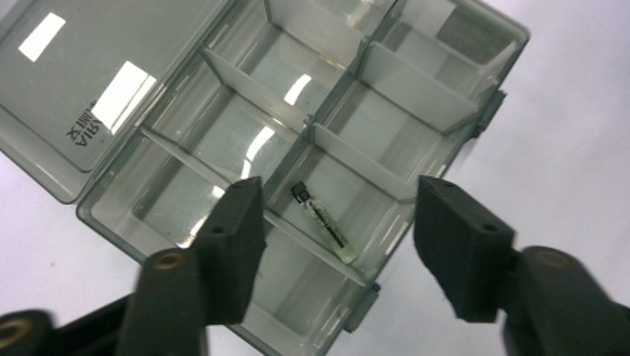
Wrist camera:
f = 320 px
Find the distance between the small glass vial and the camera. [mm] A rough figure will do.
180 mm.
